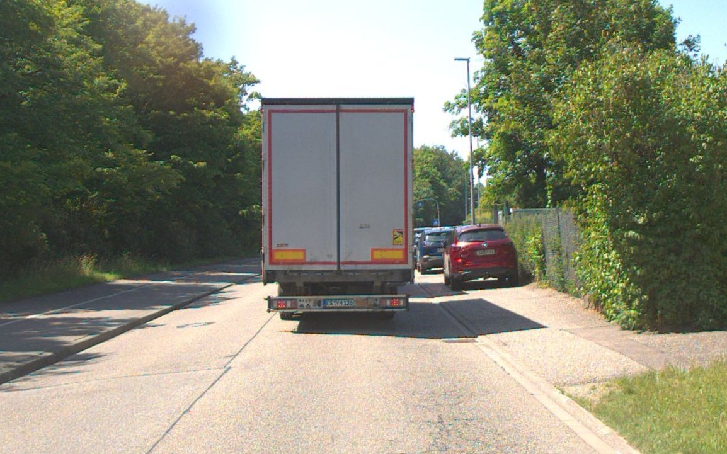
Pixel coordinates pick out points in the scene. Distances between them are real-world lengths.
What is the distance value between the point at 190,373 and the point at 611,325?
7143mm

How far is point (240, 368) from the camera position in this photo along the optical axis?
39.7 feet

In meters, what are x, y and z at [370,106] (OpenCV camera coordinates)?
(0.11, -1.89, 16.62)

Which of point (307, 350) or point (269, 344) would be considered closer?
point (307, 350)

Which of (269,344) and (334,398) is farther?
(269,344)

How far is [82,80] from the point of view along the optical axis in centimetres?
3242

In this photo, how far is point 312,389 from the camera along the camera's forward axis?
34.1ft

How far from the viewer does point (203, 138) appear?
2006 inches

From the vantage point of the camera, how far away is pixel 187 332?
18592 millimetres

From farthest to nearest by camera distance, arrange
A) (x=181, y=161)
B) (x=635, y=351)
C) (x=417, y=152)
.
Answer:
(x=181, y=161)
(x=417, y=152)
(x=635, y=351)

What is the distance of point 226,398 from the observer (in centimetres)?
970

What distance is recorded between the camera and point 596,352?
515 inches

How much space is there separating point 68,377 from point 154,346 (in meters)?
3.38

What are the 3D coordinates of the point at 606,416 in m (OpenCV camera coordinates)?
(2.08, 1.55, 8.69)

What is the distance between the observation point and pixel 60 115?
33.3 m

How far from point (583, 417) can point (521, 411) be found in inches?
22.5

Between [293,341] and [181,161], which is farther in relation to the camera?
[181,161]

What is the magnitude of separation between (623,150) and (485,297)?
9.09 metres

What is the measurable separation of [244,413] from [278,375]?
242 centimetres

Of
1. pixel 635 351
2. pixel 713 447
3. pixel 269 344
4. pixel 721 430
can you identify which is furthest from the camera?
pixel 269 344

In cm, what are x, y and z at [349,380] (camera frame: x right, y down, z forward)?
(-15, 158, 1098)

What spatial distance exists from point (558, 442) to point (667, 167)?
7.76m

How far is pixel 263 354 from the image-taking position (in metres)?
13.7
